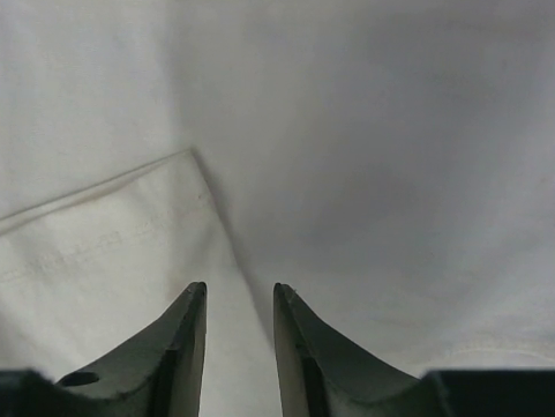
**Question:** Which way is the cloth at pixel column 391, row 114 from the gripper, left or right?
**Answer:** Right

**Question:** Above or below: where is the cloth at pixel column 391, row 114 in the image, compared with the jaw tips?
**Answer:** Above

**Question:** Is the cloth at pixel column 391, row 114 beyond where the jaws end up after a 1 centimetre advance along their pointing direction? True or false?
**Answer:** True

